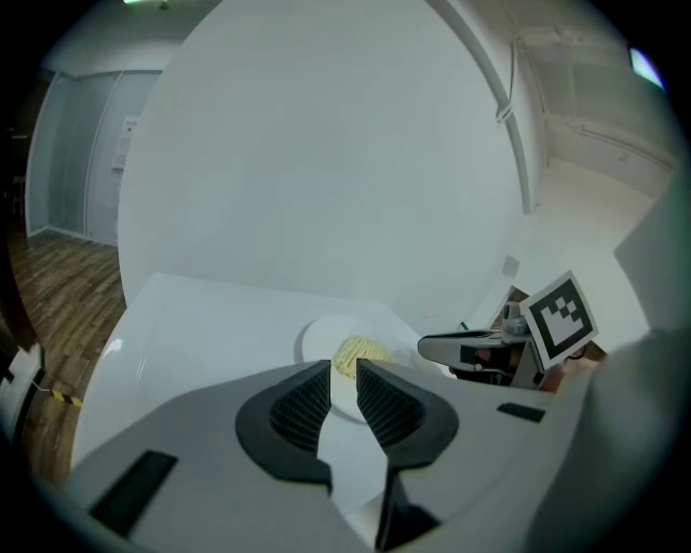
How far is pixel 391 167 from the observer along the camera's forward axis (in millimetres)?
304

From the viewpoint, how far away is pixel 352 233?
32.0 cm

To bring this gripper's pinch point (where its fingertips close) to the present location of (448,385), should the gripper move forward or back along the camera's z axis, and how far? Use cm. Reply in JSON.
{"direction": "back", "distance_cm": 4.9}

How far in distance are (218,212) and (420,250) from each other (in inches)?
18.46

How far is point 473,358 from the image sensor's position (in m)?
0.128

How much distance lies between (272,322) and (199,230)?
7.31 inches

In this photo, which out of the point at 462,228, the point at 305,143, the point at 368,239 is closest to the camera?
the point at 305,143

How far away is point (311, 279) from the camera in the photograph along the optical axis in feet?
1.030

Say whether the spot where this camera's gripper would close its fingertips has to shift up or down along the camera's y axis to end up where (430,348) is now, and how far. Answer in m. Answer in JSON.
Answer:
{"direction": "down", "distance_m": 0.028}

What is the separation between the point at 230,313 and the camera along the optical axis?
0.165 m

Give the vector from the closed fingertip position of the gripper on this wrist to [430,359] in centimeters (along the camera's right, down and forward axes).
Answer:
(9.1, 4.0, 5.5)

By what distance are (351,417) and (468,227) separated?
688mm

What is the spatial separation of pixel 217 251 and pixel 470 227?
768 millimetres

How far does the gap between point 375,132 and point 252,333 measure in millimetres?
397

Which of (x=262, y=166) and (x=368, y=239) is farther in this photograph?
(x=368, y=239)

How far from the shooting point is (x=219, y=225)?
208 millimetres

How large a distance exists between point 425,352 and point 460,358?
1.67 inches

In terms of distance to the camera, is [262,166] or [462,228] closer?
[262,166]

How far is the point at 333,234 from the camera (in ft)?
0.987

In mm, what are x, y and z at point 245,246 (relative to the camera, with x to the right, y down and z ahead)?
(-158, -50, 236)

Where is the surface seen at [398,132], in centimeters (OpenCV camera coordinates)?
(11.8, -31.9, 27.6)

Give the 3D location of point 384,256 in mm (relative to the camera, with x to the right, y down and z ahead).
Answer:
(97, -52, 384)

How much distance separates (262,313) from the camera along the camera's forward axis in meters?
0.190

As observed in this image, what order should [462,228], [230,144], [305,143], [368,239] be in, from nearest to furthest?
[230,144], [305,143], [368,239], [462,228]

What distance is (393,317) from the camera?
364 millimetres

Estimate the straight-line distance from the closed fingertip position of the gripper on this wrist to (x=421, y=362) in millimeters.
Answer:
186

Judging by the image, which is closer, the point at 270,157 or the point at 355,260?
the point at 270,157
